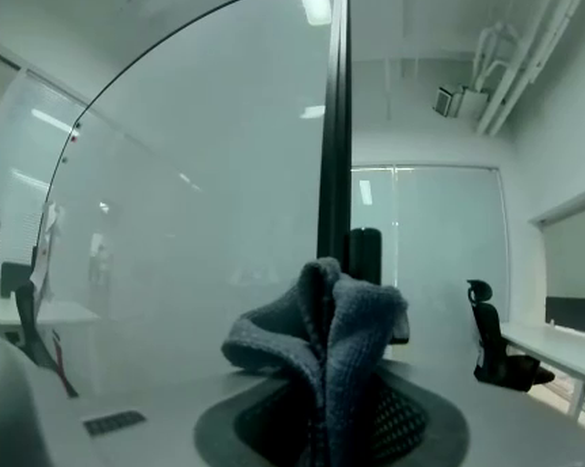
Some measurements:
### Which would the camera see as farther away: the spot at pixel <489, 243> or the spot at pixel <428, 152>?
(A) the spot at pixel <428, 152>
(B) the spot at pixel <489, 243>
A

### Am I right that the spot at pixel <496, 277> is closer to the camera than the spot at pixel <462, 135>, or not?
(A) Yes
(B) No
A

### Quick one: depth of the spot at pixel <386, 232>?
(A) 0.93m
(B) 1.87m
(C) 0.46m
B

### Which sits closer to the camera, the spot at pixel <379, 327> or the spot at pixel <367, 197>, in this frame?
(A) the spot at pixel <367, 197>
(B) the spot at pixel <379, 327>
B

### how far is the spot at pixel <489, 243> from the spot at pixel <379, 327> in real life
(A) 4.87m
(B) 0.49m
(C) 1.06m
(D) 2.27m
D

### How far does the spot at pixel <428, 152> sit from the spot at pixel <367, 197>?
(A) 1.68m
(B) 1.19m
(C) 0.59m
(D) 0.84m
D

